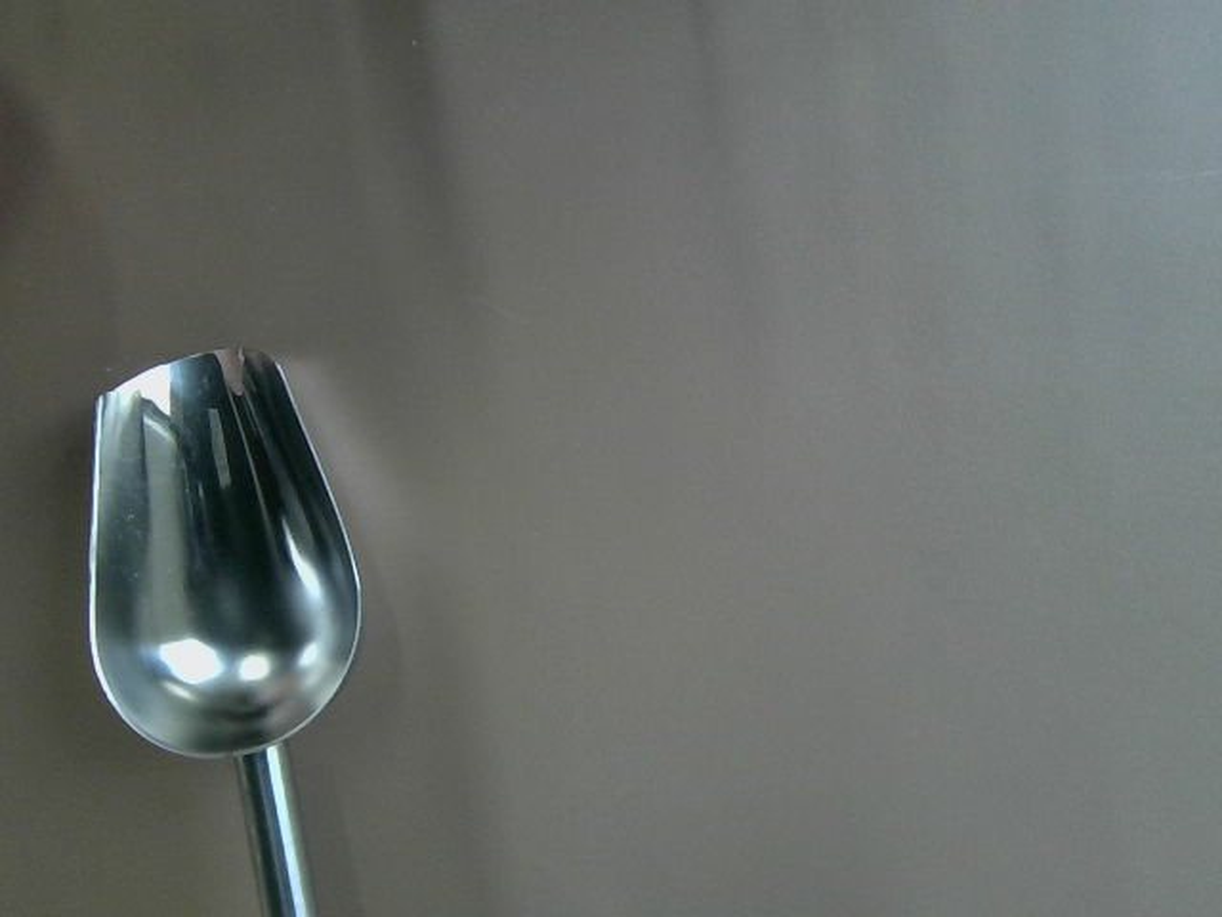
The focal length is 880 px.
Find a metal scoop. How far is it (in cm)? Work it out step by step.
Location: (220, 574)
Edge pixels: (88, 633), (359, 633)
Apparent size = 359 − 88 = 271 px
Physical size ≈ 9.6 cm
Depth = focal length × physical size / apparent size = 880 × 9.6 / 271 = 31.2 cm
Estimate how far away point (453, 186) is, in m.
0.341
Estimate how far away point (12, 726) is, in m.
0.353
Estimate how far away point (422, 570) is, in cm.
35.1
